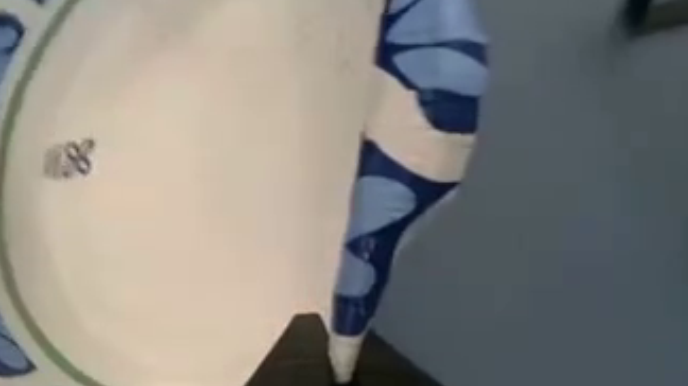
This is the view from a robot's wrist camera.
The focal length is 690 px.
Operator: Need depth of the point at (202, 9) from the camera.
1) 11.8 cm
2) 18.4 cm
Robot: 2) 18.4 cm
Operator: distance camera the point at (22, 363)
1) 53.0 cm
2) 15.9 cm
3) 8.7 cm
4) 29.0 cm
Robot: 2) 15.9 cm
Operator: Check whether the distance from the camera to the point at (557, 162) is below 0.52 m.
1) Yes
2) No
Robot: 1) Yes
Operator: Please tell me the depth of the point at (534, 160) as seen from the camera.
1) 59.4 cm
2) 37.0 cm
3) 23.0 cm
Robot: 3) 23.0 cm
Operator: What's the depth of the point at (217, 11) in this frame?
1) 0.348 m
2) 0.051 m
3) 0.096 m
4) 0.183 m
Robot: 4) 0.183 m
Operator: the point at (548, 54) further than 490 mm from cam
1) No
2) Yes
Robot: 1) No
